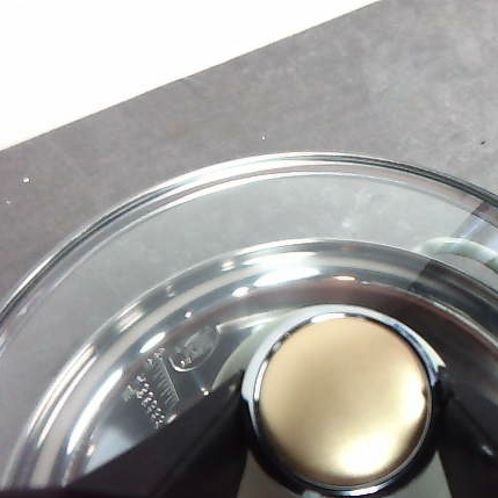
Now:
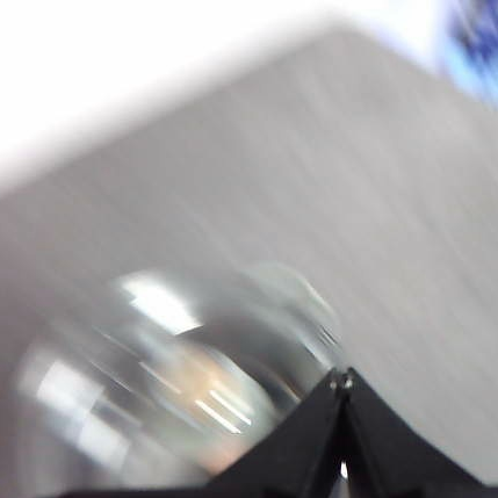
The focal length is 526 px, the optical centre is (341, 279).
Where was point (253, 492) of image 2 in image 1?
on the gripper
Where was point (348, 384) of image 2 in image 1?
on the gripper
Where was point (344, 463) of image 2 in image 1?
on the gripper
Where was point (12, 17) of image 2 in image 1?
out of view
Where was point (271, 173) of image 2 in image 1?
[416, 138]
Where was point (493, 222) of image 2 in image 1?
out of view
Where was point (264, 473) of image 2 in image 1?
on the gripper
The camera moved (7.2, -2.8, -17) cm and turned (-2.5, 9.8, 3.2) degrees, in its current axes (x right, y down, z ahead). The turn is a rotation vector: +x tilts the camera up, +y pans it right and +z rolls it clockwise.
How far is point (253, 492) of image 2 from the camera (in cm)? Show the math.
In image 1: it moves with the camera, so can't triangulate
Depth ≈ 5.7 cm
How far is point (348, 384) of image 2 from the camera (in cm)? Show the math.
In image 1: it moves with the camera, so can't triangulate
Depth ≈ 11.9 cm
